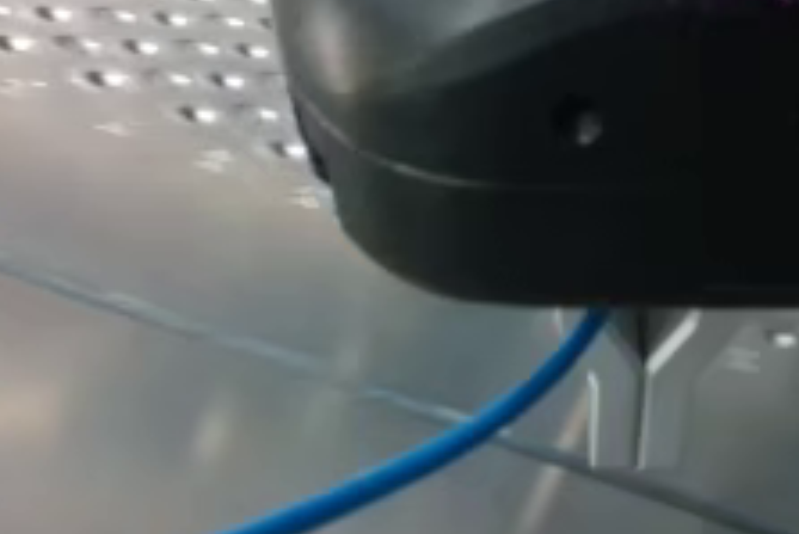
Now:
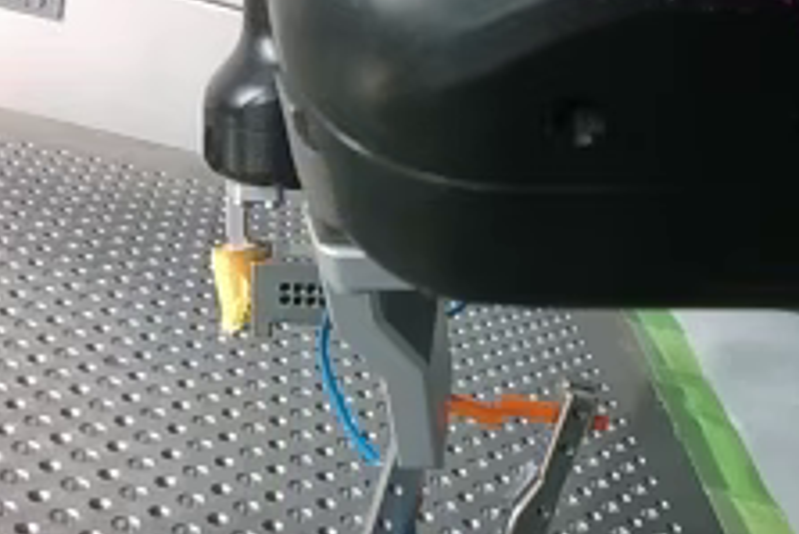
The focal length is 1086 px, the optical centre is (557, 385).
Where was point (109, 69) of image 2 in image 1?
out of view
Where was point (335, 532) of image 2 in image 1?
hidden
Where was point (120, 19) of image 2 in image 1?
out of view
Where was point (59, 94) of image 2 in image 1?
out of view
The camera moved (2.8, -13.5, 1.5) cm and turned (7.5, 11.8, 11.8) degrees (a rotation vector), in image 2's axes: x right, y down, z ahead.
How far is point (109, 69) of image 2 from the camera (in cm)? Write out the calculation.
Match in image 1: out of view, so can't triangulate
Estimated depth ≈ 112.7 cm
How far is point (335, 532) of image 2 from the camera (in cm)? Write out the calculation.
Match in image 1: hidden, so can't triangulate
Estimated depth ≈ 41.6 cm
